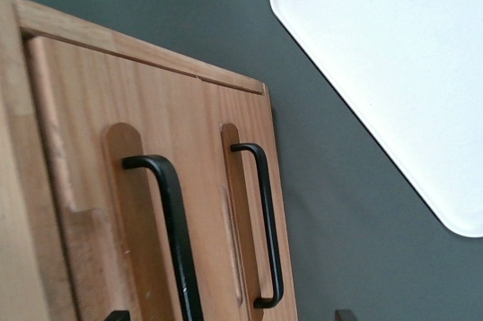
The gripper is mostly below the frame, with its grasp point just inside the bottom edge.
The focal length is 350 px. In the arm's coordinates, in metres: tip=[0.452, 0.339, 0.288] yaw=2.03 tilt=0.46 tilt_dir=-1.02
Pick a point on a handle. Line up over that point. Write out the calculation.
Handle: at (162, 168)
Going straight down, the gripper lands at: (353, 201)
Gap right in the image ≈ -0.061 m
Gap up in the image ≈ 0.062 m
Image right, in the arm's axes = (cos(yaw), sin(yaw)) = (cos(2.03), sin(2.03)) = (-0.443, 0.896)
Image up, in the arm's axes = (-sin(yaw), cos(yaw)) = (-0.896, -0.443)
Move = gap right · image right + gap up · image up = -0.061 · (-0.443, 0.896) + 0.062 · (-0.896, -0.443) = (-0.029, -0.082) m
Goal = tip + move = (0.452, 0.339) + (-0.029, -0.082) = (0.423, 0.257) m
Length of the move = √((-0.029)² + (-0.082)²) = 0.087 m
Lined up already (within 0.02 m)? 0.087 ≥ 0.02, so no
